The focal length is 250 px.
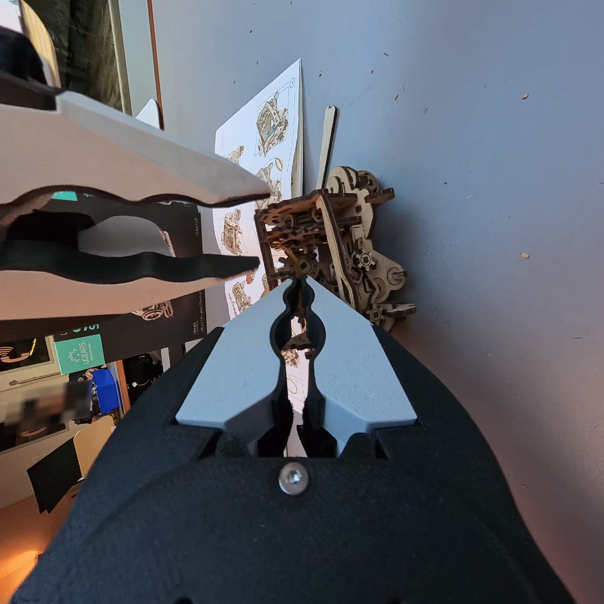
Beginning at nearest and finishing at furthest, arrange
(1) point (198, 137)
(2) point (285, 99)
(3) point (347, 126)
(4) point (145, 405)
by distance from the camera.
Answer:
(4) point (145, 405) → (3) point (347, 126) → (2) point (285, 99) → (1) point (198, 137)

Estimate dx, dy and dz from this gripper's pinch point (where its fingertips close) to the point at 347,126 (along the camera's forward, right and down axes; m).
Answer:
(0.021, 0.032, -0.106)

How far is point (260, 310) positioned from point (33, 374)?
5.068 meters

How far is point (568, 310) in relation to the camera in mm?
111

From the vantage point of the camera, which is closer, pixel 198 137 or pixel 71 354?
pixel 71 354

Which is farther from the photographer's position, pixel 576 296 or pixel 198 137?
pixel 198 137

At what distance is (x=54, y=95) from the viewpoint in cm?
6.4

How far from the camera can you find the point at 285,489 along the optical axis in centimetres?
5.0

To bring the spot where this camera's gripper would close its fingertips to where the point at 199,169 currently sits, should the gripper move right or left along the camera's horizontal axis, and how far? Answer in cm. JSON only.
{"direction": "left", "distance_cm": 3.4}

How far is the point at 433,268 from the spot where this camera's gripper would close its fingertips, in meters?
0.078

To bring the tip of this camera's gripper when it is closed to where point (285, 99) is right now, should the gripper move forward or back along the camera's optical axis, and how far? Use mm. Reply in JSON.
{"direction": "forward", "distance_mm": 54}

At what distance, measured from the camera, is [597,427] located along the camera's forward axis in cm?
11.0

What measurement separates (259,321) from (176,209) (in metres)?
0.306

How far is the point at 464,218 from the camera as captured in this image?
0.133 meters

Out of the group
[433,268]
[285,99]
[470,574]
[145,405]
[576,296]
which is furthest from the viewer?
[285,99]

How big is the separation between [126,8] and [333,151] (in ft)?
1.892

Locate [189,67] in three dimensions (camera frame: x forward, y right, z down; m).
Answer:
(0.316, -0.140, -0.293)

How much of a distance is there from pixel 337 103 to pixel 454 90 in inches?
3.05

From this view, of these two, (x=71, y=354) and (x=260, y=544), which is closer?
(x=260, y=544)

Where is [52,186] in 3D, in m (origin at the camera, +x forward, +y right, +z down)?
(0.073, -0.072, -0.034)

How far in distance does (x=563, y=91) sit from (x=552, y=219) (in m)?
0.050

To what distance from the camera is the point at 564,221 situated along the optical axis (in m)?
0.108

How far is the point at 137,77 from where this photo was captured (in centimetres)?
45.4

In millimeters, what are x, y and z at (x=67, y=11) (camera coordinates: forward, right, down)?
(3765, -3489, -4321)

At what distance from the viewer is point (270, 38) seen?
212 millimetres

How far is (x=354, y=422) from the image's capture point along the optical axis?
0.213 ft

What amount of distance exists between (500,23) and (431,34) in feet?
0.104
